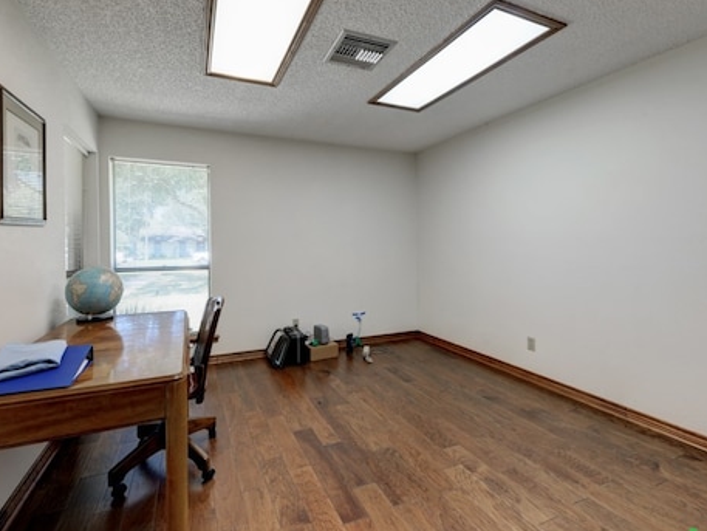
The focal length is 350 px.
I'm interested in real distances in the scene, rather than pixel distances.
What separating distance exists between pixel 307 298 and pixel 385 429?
74.6 inches

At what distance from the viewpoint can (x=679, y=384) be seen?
2.38 m

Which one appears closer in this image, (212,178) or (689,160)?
(689,160)

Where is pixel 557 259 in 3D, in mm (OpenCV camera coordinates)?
(1669, -66, 3019)

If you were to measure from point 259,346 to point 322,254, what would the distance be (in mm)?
1239

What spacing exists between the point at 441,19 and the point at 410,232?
294 centimetres

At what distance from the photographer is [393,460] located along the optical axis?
2083mm

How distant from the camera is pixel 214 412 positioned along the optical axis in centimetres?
256

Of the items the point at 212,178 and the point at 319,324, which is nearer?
the point at 212,178

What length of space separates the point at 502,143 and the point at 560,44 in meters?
1.32

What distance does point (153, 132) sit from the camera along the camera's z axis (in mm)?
3129

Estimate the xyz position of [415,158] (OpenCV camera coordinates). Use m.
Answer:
(0.79, -1.43, 4.59)

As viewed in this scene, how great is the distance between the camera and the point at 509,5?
5.68 ft

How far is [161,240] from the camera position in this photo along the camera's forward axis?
3.27m

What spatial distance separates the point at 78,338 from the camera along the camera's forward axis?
67.2 inches

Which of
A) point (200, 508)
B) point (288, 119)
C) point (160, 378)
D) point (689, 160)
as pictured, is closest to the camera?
point (160, 378)

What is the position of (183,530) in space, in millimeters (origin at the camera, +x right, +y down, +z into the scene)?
(-594, 905, 1201)

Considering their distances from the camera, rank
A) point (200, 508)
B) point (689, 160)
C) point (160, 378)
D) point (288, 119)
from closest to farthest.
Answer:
point (160, 378) < point (200, 508) < point (689, 160) < point (288, 119)

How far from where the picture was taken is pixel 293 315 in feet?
12.9

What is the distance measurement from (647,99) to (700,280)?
121 cm

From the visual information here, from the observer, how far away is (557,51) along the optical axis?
2.20 metres

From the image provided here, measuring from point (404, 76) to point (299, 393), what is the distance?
8.48ft

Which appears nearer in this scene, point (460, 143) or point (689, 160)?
point (689, 160)
